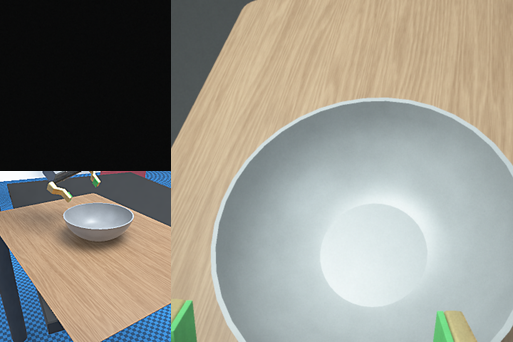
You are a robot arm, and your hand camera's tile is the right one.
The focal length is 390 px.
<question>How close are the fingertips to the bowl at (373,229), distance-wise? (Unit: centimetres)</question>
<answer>Around 13 centimetres.</answer>
